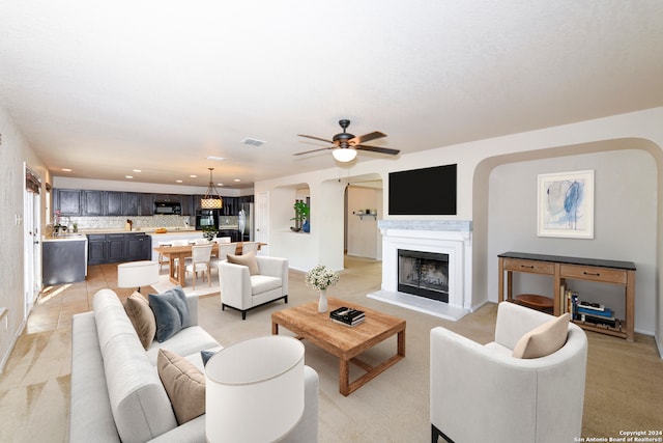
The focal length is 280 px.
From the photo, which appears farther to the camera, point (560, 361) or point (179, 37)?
point (179, 37)

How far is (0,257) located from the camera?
2.66 m

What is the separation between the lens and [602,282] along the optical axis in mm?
3504

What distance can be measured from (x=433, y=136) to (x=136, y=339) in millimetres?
3816

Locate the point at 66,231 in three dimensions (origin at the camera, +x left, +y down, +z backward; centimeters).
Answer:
(703, 27, -751)

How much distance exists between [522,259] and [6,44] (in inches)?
208

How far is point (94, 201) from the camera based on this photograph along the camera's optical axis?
816 centimetres

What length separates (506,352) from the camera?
2080mm

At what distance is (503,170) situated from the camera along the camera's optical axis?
446 centimetres

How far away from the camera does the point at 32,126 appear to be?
337cm

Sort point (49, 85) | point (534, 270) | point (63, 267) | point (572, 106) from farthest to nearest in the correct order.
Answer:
point (63, 267) → point (534, 270) → point (572, 106) → point (49, 85)

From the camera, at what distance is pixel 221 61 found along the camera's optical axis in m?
2.00

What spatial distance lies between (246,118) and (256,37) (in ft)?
4.95

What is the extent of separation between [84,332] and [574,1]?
3.31 meters

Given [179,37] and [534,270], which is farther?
[534,270]

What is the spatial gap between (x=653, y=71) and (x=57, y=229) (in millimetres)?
10297

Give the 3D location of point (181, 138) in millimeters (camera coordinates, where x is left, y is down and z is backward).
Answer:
(2072, -1147, -3918)

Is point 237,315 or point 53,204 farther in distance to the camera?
point 53,204

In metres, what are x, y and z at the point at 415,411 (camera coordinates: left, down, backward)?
(-0.62, 1.40, -2.08)

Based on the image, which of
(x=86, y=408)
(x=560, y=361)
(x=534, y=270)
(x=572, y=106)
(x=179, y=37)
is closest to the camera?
(x=86, y=408)

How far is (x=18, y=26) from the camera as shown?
161 cm

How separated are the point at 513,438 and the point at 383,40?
2.30 m

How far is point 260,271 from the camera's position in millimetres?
4609
